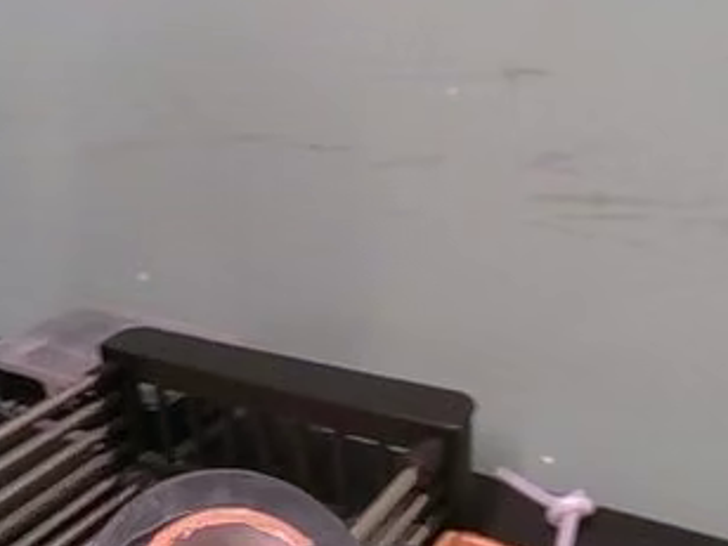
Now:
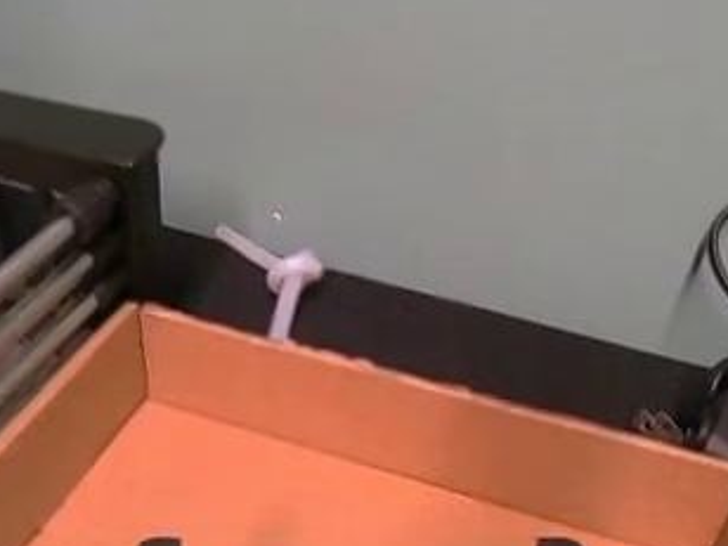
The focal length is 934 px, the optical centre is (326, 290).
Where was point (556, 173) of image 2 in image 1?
out of view
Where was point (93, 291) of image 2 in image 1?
[425, 523]
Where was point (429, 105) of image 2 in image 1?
[678, 372]
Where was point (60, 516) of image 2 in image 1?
out of view
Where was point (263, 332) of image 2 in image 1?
out of view
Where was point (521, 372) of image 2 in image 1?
out of view
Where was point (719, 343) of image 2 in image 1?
out of view
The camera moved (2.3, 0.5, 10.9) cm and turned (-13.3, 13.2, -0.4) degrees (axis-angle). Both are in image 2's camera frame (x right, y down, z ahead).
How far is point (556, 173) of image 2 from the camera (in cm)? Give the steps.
Match in image 1: out of view, so can't triangulate
Estimated depth ≈ 34.8 cm
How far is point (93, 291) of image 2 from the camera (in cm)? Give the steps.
Match in image 1: (425, 523)
Lens distortion: small
Corrected for the turn = (425, 523) rotated by (13.3, -13.2, 0.4) degrees = (207, 301)
Shift in x = 207 - 93 = 114 px
Pixels from centre = 207 - 326 = -119 px
Depth = (focal length · move right - pixels from centre · move ahead) / shift = (934 · 2.3 - (-119) · 10.9) / 114 = (2148.2 - (-1297.1)) / 114 = 3445.3 / 114 = 30.2 cm
